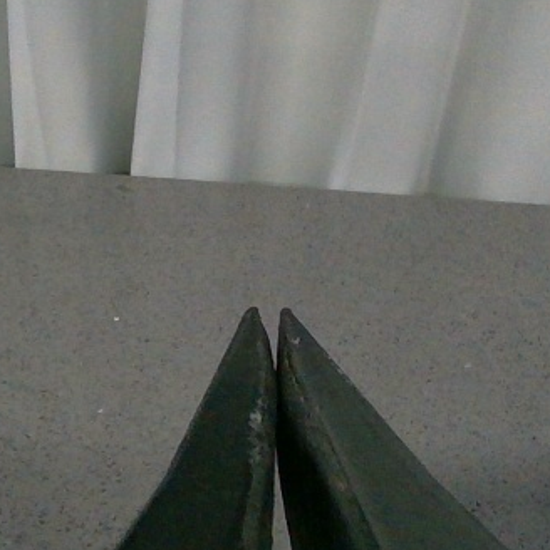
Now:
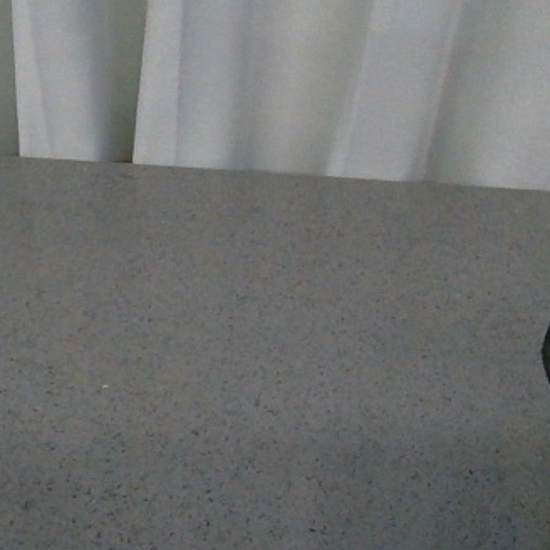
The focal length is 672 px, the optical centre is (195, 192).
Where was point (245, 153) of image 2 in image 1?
[246, 165]
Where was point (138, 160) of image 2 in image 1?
[136, 171]
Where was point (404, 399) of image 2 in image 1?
[409, 426]
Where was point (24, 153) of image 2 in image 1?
[19, 164]
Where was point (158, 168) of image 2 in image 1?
[156, 180]
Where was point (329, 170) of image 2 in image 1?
[331, 183]
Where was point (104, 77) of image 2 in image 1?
[102, 88]
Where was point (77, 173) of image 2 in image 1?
[74, 185]
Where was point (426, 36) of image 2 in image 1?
[431, 47]
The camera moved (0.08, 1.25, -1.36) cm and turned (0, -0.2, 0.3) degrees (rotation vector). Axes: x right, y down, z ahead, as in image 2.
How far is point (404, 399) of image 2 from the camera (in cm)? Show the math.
In image 1: (409, 426)
Lens distortion: small
With the camera's turn undone = (409, 426) rotated by (0, 0.2, -0.3) degrees = (413, 425)
Disparity in y = 425 − 399 = 26 px
Pixels from centre = 425 − 192 = 233 px
Depth = (focal length × move down − pixels from centre × move ahead) / disparity = (672 × 1.25 − 233 × (-1.36)) / 26 = (840 − (-316.88)) / 26 = 1156.88 / 26 = 44.5 cm
